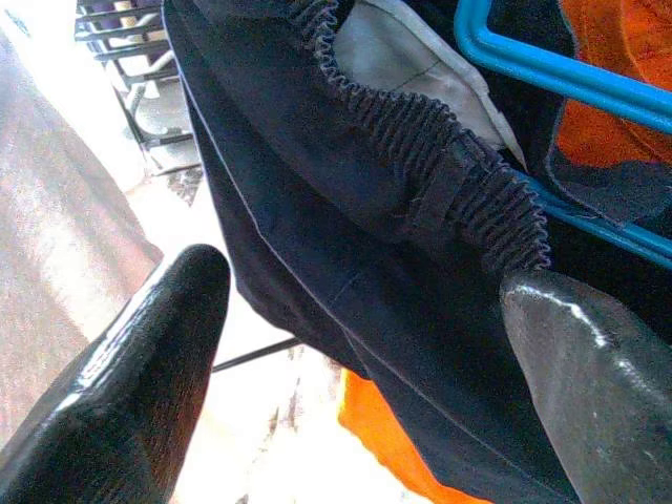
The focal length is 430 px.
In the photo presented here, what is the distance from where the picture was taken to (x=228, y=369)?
2.654ft

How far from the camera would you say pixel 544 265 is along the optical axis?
0.330ft

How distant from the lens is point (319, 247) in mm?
147

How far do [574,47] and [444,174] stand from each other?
5.8 cm

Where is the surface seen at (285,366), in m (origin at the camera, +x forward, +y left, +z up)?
(0.818, 0.103, -0.228)

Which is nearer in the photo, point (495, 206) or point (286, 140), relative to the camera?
point (495, 206)

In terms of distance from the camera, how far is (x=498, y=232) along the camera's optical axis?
10.7cm

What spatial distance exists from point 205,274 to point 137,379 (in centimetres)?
2.8

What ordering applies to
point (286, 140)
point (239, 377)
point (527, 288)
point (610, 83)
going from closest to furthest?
point (527, 288) < point (610, 83) < point (286, 140) < point (239, 377)

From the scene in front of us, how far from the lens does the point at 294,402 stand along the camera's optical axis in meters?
0.78

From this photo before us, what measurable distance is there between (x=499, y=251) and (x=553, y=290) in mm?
31

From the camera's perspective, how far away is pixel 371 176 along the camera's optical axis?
0.405 feet

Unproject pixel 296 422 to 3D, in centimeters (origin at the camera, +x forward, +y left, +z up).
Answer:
(76.5, 7.5, -31.6)

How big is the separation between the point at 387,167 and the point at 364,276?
43mm

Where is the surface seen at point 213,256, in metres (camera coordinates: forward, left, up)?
(0.089, 0.026, -0.002)

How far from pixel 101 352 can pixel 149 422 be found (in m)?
0.01

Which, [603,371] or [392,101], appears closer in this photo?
[603,371]

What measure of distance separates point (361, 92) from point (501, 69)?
1.52 inches

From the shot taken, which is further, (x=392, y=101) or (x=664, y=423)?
(x=392, y=101)

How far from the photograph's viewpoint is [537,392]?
0.09m

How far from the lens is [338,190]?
5.13 inches

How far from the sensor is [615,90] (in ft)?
0.35

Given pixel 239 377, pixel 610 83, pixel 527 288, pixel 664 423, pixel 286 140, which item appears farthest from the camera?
pixel 239 377
